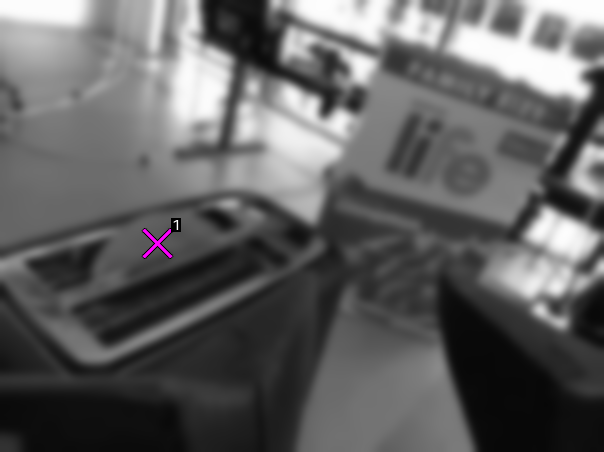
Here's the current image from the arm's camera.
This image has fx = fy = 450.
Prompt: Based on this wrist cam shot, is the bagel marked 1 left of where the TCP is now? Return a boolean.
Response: True

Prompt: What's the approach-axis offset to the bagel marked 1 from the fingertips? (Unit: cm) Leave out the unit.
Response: 16.0

